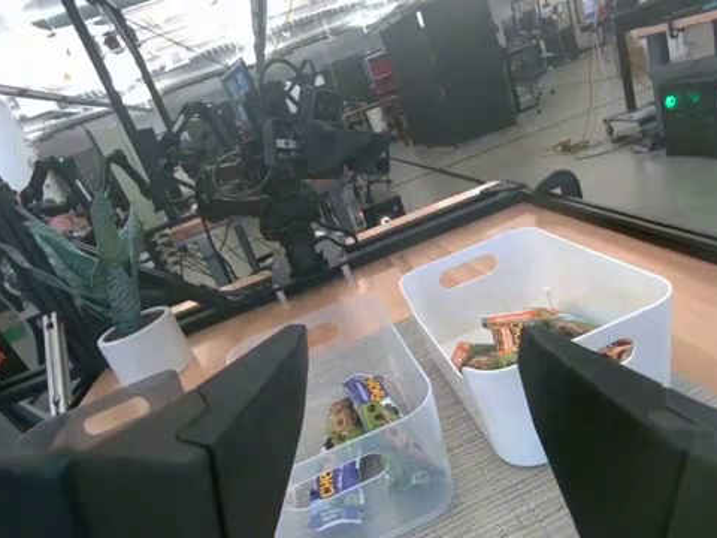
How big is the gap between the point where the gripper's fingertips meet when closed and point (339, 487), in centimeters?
21.0

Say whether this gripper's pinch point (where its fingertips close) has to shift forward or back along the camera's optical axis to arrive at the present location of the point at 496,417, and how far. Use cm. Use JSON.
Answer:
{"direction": "forward", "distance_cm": 18.3}

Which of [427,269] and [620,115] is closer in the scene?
[427,269]

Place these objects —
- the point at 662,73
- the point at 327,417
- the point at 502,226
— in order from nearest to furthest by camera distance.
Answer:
the point at 327,417 → the point at 502,226 → the point at 662,73

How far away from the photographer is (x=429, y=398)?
0.910 ft

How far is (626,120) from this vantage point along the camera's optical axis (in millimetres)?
3197

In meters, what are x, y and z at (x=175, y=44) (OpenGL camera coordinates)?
(-1.302, 1.604, -3.521)

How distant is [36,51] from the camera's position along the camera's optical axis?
3.749 meters

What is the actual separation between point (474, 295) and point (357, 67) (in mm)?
3862

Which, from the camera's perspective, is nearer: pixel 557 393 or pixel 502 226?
pixel 557 393

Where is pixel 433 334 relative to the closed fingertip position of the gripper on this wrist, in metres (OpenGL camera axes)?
(0.057, -0.043, -0.355)

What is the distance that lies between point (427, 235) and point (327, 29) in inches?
140.13

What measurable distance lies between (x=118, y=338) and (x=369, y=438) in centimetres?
49.7

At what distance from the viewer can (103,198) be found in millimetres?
593

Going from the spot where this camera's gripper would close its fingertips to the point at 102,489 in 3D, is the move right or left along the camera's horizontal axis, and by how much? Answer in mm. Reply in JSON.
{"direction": "left", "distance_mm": 35}

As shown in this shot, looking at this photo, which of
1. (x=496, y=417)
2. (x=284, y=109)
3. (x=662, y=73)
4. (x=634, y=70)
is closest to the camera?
(x=496, y=417)

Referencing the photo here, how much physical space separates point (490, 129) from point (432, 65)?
29.25 inches

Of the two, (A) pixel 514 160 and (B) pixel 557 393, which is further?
(A) pixel 514 160

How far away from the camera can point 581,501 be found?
0.082 metres

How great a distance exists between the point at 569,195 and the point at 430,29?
3728mm

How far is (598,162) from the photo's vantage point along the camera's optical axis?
10.624 feet

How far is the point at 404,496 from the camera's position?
0.946 ft

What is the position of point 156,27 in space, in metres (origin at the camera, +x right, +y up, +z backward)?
(-1.420, 1.698, -3.474)

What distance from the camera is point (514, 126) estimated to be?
13.918 feet

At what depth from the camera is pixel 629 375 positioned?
76 mm

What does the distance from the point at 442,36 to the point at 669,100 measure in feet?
6.347

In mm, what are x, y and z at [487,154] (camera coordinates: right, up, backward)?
(1045, 921, -3892)
